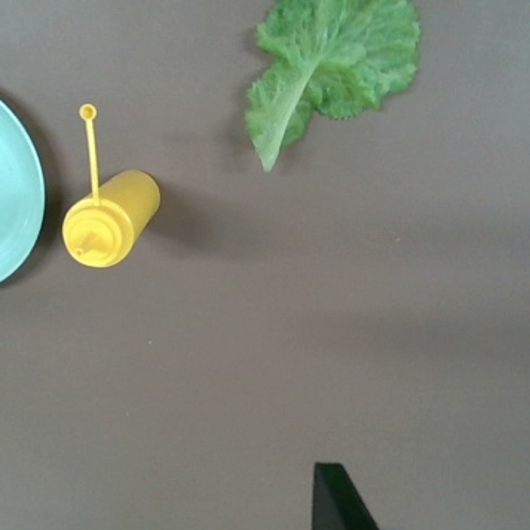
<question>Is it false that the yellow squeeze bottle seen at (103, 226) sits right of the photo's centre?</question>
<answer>yes</answer>
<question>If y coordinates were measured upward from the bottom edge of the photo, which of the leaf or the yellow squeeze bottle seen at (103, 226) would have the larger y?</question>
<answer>the leaf</answer>
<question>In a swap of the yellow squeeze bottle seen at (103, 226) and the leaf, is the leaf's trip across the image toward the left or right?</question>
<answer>left</answer>
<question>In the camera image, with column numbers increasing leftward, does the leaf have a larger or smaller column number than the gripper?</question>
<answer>smaller</answer>
